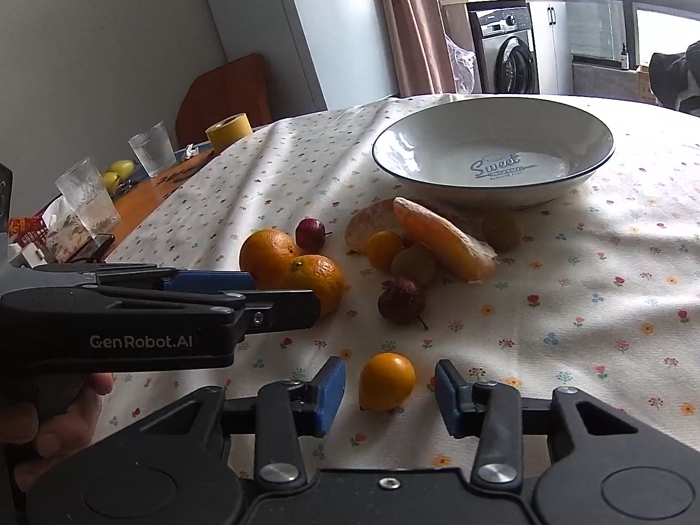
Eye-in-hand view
Q1. For my depth test, please say which of the cloth and the bowl is the farther object.
A1. the bowl

Q2. Is the kumquat small enough across to fit a 10 mm opening? Answer yes or no.
A2. no

Q3. Quick check: how far is the kumquat near x=386, y=380 from the cloth near x=627, y=297 in mm?
A3. 138 mm

